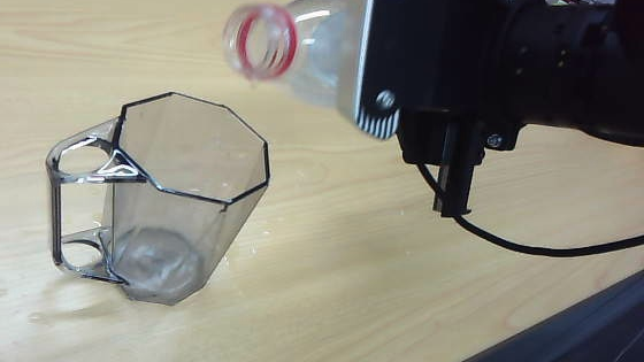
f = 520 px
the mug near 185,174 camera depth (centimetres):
31.5
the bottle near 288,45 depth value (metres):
0.253
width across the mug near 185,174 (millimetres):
99
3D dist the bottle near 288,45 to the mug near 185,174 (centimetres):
10.4
